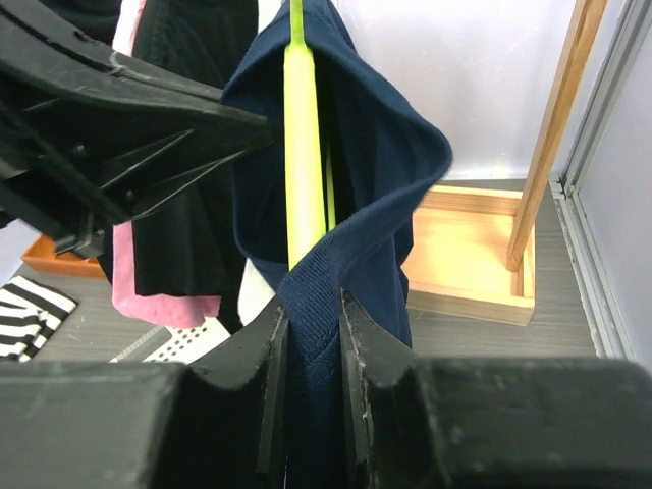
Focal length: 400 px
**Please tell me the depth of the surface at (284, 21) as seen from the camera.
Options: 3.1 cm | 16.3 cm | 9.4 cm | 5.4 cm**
16.3 cm

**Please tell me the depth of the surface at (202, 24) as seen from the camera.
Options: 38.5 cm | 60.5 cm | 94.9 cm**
38.5 cm

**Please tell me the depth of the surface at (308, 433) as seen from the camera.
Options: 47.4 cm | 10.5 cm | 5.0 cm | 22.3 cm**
10.5 cm

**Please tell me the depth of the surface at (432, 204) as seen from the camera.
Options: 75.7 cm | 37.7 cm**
75.7 cm

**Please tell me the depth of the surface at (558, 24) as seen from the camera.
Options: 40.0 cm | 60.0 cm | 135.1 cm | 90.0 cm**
60.0 cm

